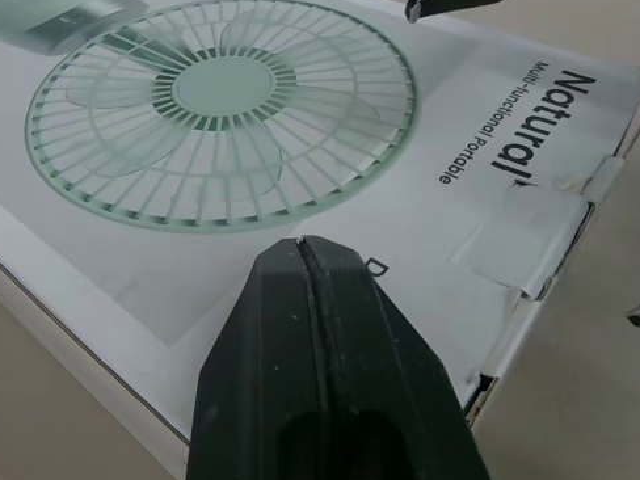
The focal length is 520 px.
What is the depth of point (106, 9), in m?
0.192
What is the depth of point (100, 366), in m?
0.098
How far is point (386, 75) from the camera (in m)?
0.158
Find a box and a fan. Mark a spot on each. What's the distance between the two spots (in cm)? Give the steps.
Box: at (108, 127), depth ≈ 14.7 cm
Fan: at (239, 114), depth ≈ 14.8 cm
Gap across the image ≈ 3.8 cm
Depth gap = 14.8 - 14.7 = 0.1 cm
Straight-line distance = √(gap across the image² + depth gap²) = √(3.8² + 0.1²) = 3.8 cm
